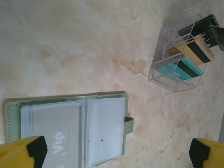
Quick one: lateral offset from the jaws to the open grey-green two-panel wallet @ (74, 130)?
0.053 m left
